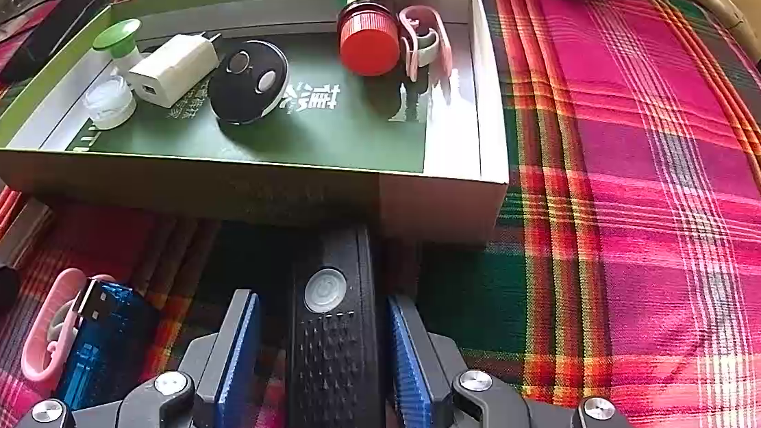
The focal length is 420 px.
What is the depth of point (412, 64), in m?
0.182
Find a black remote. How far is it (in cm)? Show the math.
Pixel: (336, 340)
Opposite edges: (289, 338), (382, 335)
Span in the image = sqrt((382 - 289)^2 + (338 - 335)^2) = 93 px
Actual span ≈ 2.4 cm
Depth = focal length * actual span / span in the image = 420 * 2.4 / 93 = 10.8 cm
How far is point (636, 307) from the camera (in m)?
0.111
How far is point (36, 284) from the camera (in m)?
0.157
